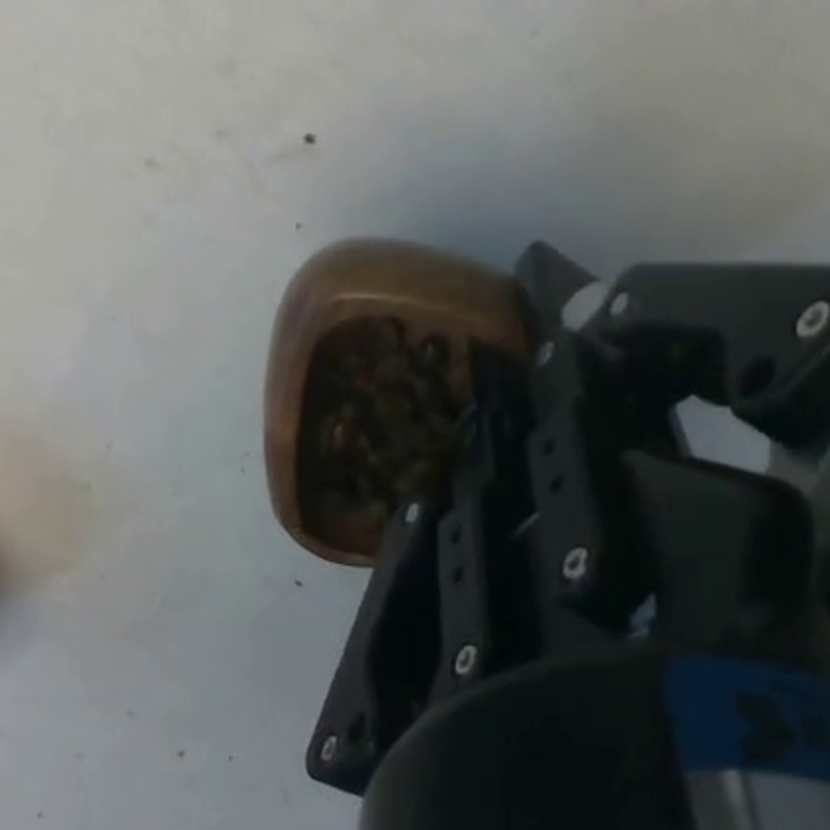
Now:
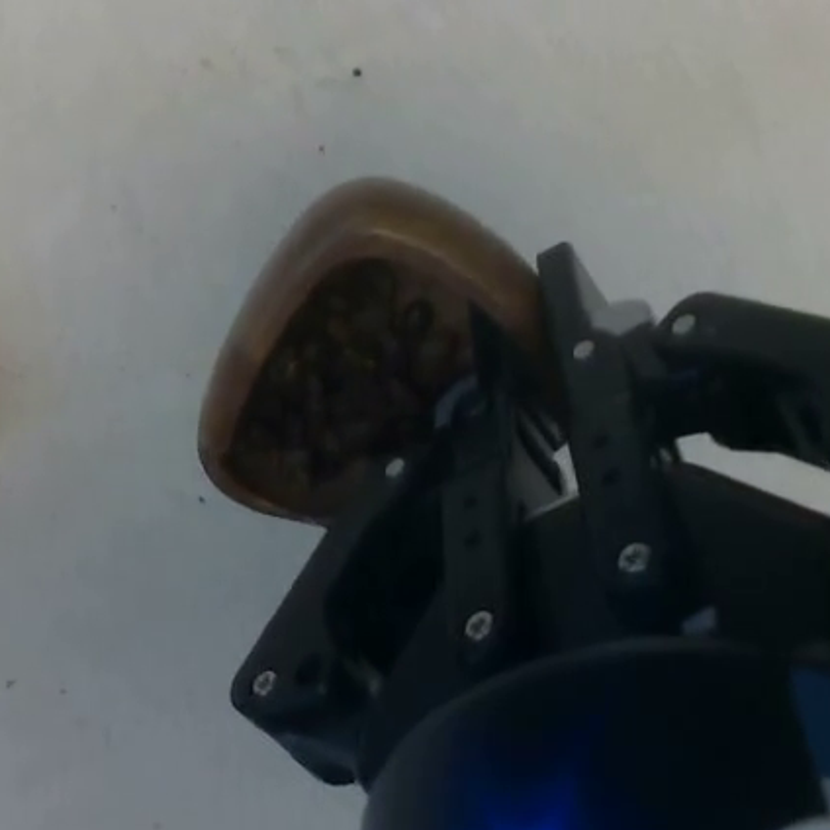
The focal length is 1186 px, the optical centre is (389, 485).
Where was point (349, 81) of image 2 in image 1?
[303, 149]
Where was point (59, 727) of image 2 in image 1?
[236, 792]
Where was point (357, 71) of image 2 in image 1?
[309, 137]
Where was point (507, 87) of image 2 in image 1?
[485, 119]
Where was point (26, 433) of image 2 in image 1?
[109, 540]
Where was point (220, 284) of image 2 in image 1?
[241, 379]
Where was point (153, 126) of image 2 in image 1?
[121, 236]
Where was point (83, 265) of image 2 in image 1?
[103, 380]
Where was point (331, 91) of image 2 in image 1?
[288, 164]
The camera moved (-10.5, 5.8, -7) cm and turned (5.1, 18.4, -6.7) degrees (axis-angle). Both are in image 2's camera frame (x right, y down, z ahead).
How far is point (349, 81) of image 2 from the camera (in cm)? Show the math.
In image 1: (303, 149)
Lens distortion: small
Without the rotation = (303, 149) rotated by (-5.1, -18.4, 6.7) degrees = (-59, 210)
Disparity in x = -59 − 349 = -408 px
Pixels from centre = -59 − 389 = -448 px
Depth = (focal length × move right − pixels from centre × move ahead) ÷ disparity = (1186 × (-10.5) − (-448) × (-7)) ÷ (-408) = (-12453 − 3136) ÷ (-408) = -15589 ÷ (-408) = 38.2 cm
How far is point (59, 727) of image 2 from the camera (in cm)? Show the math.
In image 1: (236, 792)
Lens distortion: small
Without the rotation = (236, 792) rotated by (-5.1, -18.4, 6.7) degrees = (-242, 901)
Disparity in x = -242 − 59 = -301 px
Pixels from centre = -242 − 389 = -631 px
Depth = (focal length × move right − pixels from centre × move ahead) ÷ disparity = (1186 × (-10.5) − (-631) × (-7)) ÷ (-301) = (-12453 − 4417) ÷ (-301) = -16870 ÷ (-301) = 56.0 cm
